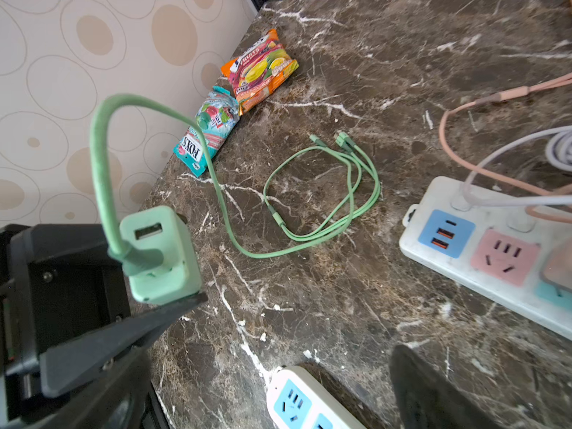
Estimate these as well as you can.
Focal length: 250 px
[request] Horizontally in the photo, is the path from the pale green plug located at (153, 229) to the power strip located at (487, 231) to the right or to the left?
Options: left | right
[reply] right
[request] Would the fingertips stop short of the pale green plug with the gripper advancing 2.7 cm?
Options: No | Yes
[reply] Yes
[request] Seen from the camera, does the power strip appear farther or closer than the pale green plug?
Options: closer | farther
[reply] farther
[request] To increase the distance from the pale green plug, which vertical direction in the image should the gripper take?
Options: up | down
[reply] down
